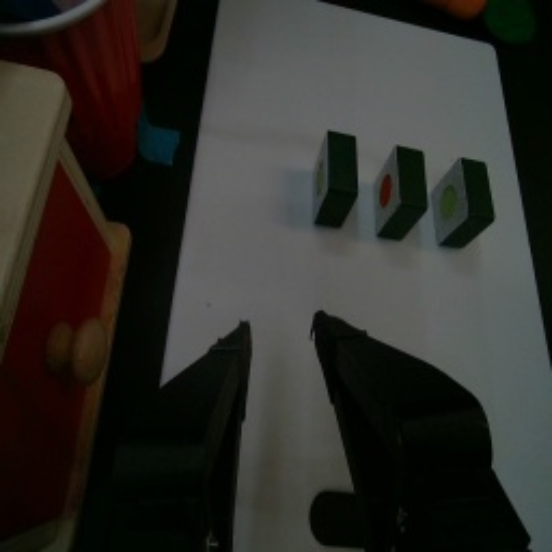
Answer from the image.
Relative to the camera, the surface at <42, 46> sits at a depth of 14 cm.
Relative to the camera, the surface at <113, 251> sits at a depth of 21 cm.
Relative to the camera, the surface at <391, 369> sits at a depth of 9 cm.
Relative to the camera, the surface at <98, 160> sits at a depth of 21 cm.
